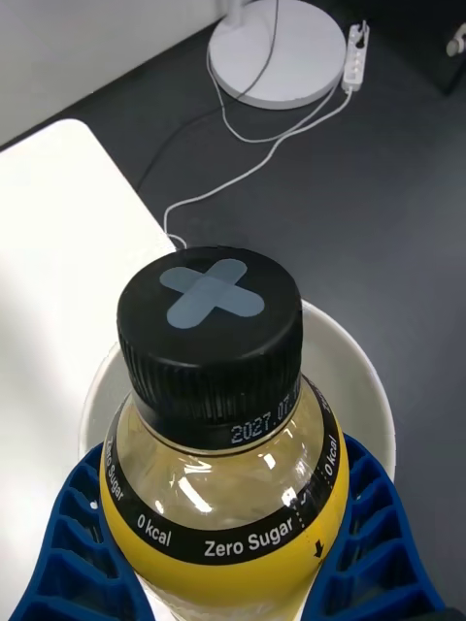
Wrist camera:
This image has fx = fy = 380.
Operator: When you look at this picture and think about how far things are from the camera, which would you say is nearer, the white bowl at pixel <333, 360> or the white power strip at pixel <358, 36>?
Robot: white bowl
